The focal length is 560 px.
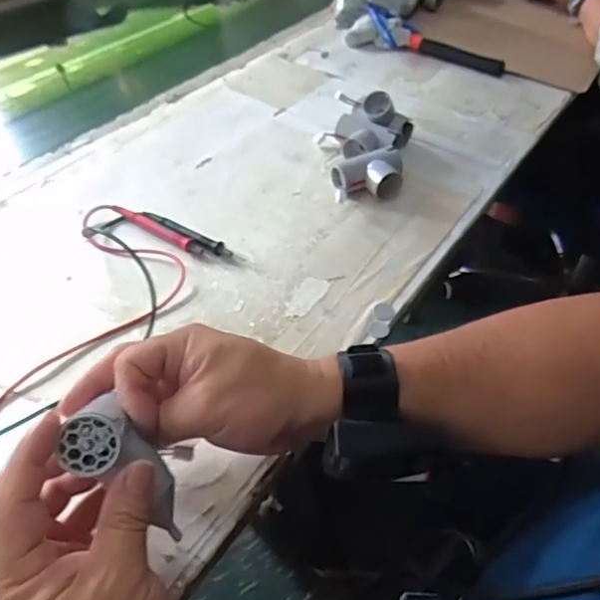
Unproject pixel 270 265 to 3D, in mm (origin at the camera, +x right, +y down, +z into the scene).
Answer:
(-26, -33, 537)

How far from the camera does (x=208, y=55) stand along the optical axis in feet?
3.149

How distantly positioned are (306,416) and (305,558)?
78.4cm

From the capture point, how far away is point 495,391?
0.341 meters

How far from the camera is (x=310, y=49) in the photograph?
0.846 meters

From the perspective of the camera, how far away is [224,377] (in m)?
0.325

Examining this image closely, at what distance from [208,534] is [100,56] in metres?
0.724

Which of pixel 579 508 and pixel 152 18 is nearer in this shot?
pixel 579 508

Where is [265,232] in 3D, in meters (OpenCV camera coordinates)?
(-0.032, -0.068, 0.569)

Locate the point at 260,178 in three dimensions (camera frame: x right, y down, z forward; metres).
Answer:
(-0.041, -0.134, 0.628)

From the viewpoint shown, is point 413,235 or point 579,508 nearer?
point 579,508

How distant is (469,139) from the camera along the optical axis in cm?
68.5

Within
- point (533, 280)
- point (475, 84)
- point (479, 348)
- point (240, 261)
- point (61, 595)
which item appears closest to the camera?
point (61, 595)

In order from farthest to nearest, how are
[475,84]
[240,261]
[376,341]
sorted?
[475,84]
[240,261]
[376,341]

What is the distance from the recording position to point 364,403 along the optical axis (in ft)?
1.139

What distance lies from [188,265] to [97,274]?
0.276ft

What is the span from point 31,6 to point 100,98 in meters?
0.326

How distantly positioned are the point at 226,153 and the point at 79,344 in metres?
0.298

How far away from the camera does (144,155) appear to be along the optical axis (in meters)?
0.667

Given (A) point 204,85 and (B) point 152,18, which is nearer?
(A) point 204,85

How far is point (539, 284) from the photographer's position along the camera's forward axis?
1.377 metres

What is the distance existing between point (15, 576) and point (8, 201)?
17.21 inches

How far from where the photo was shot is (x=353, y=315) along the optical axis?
19.15 inches
